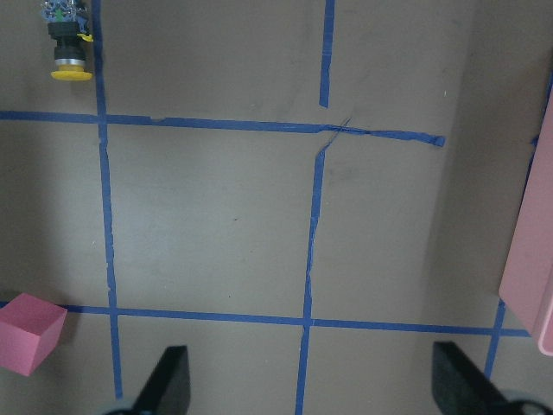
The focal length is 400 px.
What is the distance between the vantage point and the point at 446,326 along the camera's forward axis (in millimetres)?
500

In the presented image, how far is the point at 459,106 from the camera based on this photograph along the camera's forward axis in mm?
429

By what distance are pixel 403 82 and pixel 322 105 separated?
0.087 m

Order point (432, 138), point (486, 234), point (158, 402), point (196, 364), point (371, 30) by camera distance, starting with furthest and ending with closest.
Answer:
point (196, 364) → point (486, 234) → point (432, 138) → point (371, 30) → point (158, 402)

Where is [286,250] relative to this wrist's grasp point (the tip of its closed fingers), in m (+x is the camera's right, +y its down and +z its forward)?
(-0.002, -0.008, 0.318)

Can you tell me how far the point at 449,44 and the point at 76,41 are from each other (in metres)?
0.379

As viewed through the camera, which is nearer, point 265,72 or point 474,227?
point 265,72

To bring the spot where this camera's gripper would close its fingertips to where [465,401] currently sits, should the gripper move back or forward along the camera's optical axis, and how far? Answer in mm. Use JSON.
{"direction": "back", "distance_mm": 41}

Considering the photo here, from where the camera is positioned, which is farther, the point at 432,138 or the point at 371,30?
the point at 432,138

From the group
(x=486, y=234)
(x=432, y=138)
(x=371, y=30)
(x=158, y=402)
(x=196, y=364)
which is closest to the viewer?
(x=158, y=402)

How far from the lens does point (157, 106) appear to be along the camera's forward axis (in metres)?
0.437

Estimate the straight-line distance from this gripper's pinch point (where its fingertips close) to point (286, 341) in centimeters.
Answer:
36.8

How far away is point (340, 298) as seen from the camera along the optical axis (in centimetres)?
49.3

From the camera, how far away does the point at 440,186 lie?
453 millimetres

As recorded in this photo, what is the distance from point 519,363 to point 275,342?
31.5 cm

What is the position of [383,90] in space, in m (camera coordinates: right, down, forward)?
(0.112, -0.126, 0.427)

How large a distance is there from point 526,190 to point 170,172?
1.312 feet

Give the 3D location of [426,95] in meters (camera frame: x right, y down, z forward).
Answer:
(0.158, -0.121, 0.427)

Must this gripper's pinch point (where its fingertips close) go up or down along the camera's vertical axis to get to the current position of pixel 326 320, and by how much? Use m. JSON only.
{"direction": "down", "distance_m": 0.082}

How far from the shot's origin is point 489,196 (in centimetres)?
45.4

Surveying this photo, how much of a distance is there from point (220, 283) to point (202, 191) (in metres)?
0.116

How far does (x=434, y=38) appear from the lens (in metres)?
0.412

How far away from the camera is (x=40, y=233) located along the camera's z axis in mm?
480

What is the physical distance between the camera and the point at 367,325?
0.503 meters

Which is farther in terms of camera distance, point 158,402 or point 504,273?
point 504,273

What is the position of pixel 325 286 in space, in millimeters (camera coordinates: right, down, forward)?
(58, 95, 490)

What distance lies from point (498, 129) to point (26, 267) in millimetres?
574
